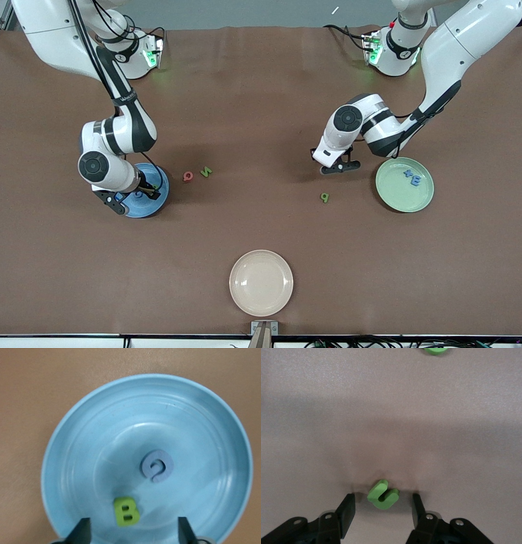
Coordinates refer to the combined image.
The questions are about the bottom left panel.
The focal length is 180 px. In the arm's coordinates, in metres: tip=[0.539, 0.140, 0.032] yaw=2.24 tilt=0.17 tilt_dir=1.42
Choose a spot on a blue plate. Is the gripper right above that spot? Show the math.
Blue plate: at (80, 443)
Going straight down, the gripper lands at: (132, 511)
Offset right in the image ≈ -0.045 m
Offset up in the image ≈ 0.072 m
Image right, in the arm's axes = (cos(yaw), sin(yaw)) = (cos(2.24), sin(2.24)) = (-0.620, 0.784)
Image up, in the arm's axes = (-sin(yaw), cos(yaw)) = (-0.784, -0.620)
Move = offset right × image right + offset up × image up = -0.045 × (-0.620, 0.784) + 0.072 × (-0.784, -0.620) = (-0.029, -0.080) m
Goal = tip + move = (0.539, 0.140) + (-0.029, -0.080) = (0.510, 0.060) m
Length of the move = √((-0.029)² + (-0.080)²) = 0.085 m
Lined up (within 0.02 m)? 0.085 ≥ 0.02, so no
